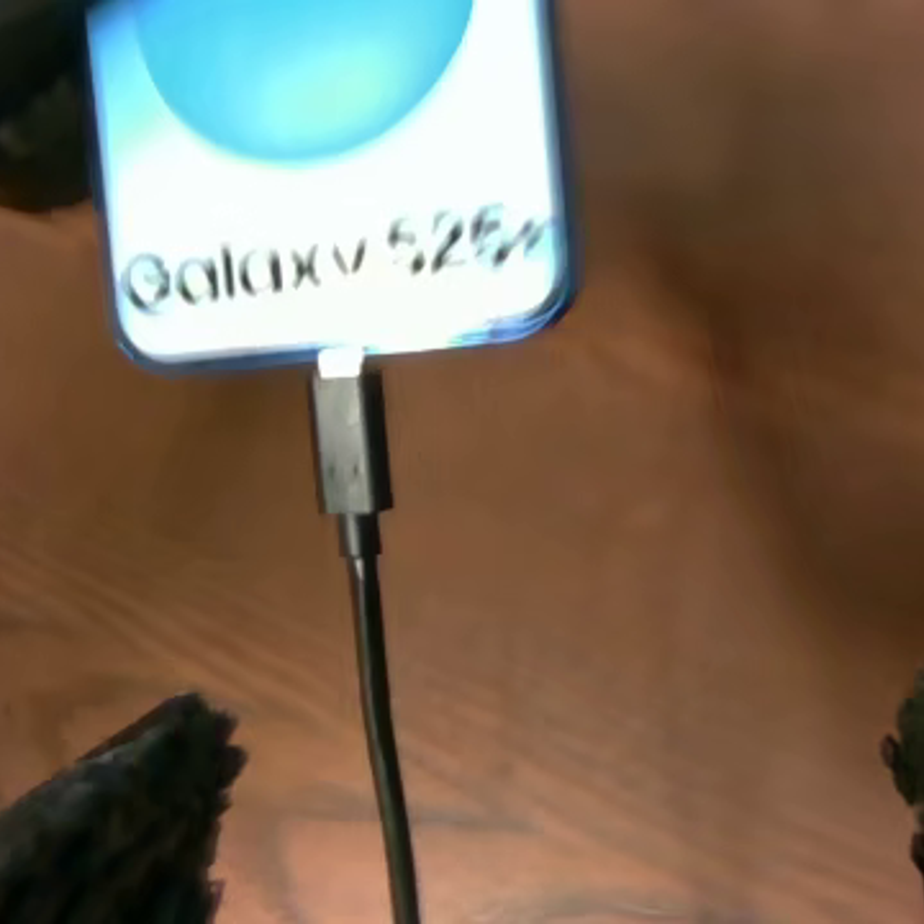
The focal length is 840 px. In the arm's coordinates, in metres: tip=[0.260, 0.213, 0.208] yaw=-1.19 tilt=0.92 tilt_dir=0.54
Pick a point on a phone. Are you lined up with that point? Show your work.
Phone: pixel (329, 162)
Where the gripper would land, going straight down: (666, 848)
Error right in the image ≈ -0.026 m
Error up in the image ≈ 0.079 m
Image right, in the arm's axes = (cos(yaw), sin(yaw)) = (cos(-1.19), sin(-1.19)) = (0.372, -0.928)
Image up, in the arm's axes = (-sin(yaw), cos(yaw)) = (0.928, 0.372)
Move = error right × image right + error up × image up = -0.026 × (0.372, -0.928) + 0.079 × (0.928, 0.372) = (0.064, 0.054) m
Target = tip + move = (0.260, 0.213) + (0.064, 0.054) = (0.324, 0.267) m
Length of the move = √(0.064² + 0.054²) = 0.084 m
Lined up (within 0.02 m)? 0.084 ≥ 0.02, so no
